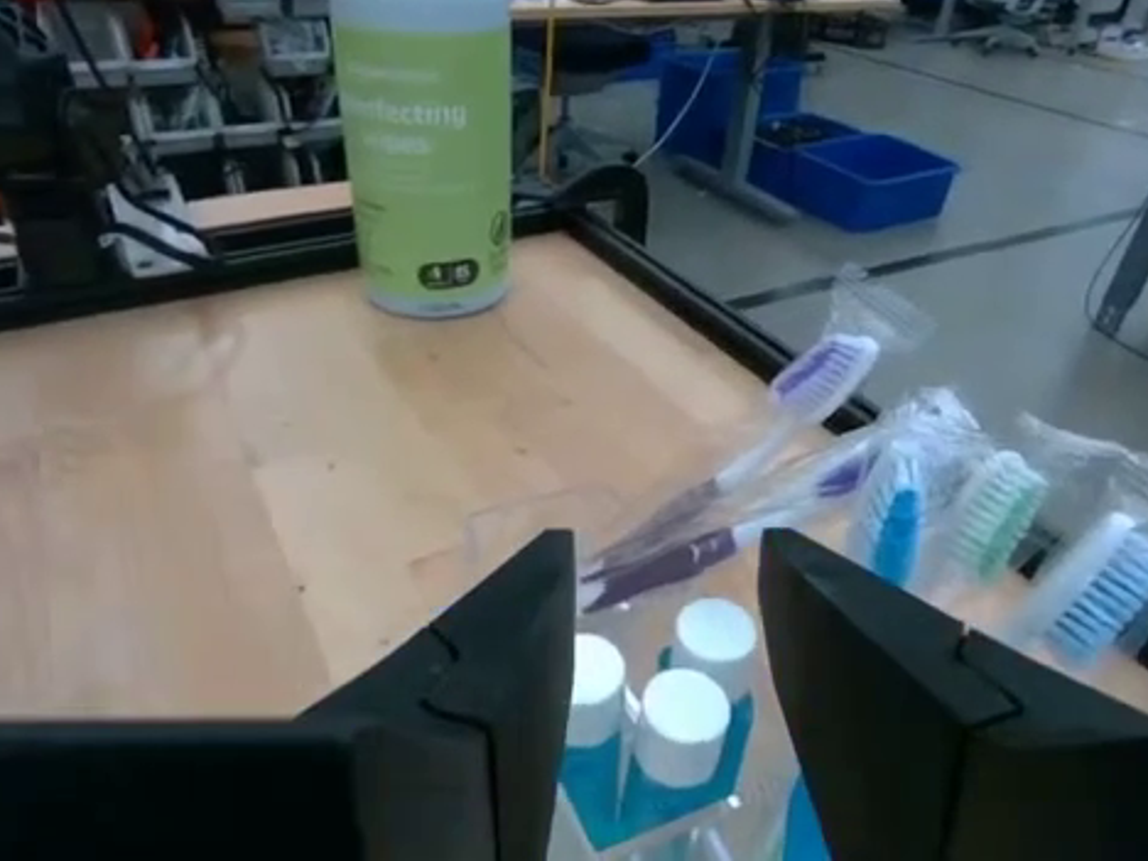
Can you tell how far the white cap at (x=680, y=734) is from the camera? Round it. 19 cm
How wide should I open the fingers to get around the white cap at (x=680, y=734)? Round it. 2 cm
